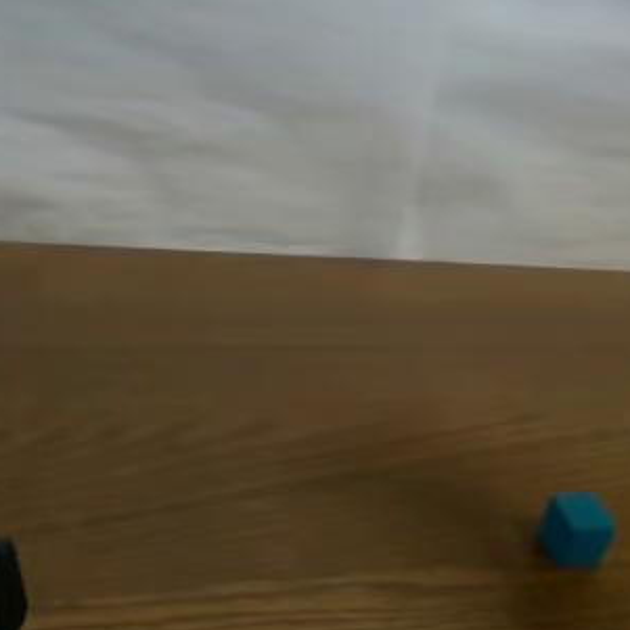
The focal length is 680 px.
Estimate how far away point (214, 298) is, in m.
0.56
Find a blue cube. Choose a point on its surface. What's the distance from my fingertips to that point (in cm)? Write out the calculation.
Where the fingertips would meet: at (342, 585), depth ~ 9.6 cm
Blue cube: at (576, 528), depth ~ 34.5 cm
Forward = object depth - fingertip depth = 34.5 - 9.6 = 24.9 cm
Right of the fingertips ~ 12.0 cm
Down from the fingertips ~ 6.3 cm
Straight-line distance = sqrt(forward**2 + right**2 + down**2) = sqrt(24.9**2 + 12.0**2 + 6.3**2) = 28.3 cm
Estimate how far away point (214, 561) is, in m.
0.32
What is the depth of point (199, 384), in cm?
44.8
